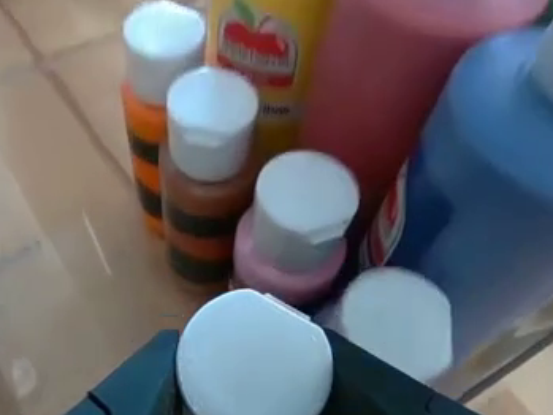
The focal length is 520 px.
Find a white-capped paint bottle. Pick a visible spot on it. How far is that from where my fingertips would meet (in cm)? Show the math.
Where the fingertips would meet: pixel (256, 356), depth ≈ 10.9 cm
White-capped paint bottle: pixel (254, 368), depth ≈ 8.5 cm
Forward = object depth − fingertip depth = 8.5 − 10.9 = -2.4 cm
Right of the fingertips ≈ -0.3 cm
Down from the fingertips ≈ -0.2 cm
Total distance = √(forward² + right² + down²) = √((-2.4)² + (-0.3)² + (-0.2)²) = 2.4 cm
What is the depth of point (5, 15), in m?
0.32
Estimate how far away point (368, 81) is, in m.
0.13
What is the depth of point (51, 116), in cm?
28.0
